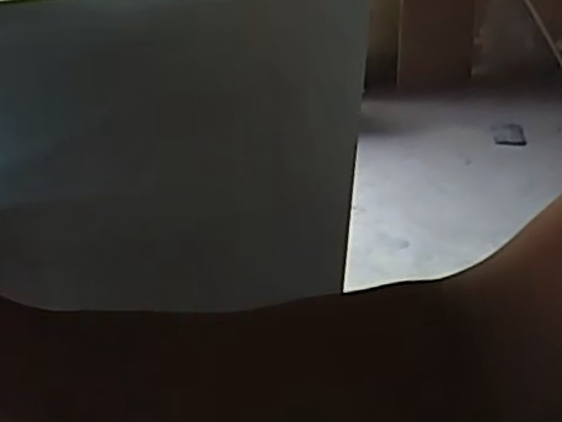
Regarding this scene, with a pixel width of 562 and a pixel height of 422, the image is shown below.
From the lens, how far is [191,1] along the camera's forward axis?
1.449 feet

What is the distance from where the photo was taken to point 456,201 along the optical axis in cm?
176.5

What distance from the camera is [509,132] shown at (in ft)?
6.717

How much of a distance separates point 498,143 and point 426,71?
0.341 meters

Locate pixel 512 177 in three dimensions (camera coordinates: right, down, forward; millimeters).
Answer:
(523, -77, 1857)

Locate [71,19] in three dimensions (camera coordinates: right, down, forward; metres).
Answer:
(-0.115, -0.106, 0.414)

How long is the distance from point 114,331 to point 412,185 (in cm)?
147.9

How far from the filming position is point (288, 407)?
383 mm

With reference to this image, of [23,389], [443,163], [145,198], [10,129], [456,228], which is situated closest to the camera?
[23,389]

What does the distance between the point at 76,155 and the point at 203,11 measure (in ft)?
0.365

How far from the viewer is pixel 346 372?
381 millimetres

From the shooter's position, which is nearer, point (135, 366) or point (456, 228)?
point (135, 366)

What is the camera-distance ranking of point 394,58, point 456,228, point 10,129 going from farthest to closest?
point 394,58
point 456,228
point 10,129

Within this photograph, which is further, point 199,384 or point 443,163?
point 443,163

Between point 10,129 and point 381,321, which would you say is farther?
point 10,129

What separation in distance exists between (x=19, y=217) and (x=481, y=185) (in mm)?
1500

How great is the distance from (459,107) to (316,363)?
1909 mm

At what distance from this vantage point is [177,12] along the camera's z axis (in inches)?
17.23

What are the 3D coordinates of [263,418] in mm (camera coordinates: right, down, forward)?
(-9, 101, 383)

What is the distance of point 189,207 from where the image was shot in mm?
488

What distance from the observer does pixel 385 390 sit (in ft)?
1.252

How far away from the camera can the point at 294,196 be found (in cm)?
50.7

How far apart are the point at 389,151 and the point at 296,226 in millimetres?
1445
